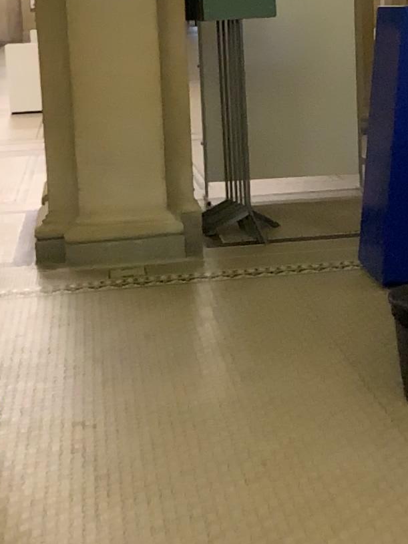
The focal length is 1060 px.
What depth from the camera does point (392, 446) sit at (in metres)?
3.66

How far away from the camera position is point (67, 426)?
399 cm

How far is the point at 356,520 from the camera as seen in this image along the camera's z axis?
3.17 meters

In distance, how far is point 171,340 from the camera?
16.0 feet

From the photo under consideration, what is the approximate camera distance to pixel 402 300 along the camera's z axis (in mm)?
4128
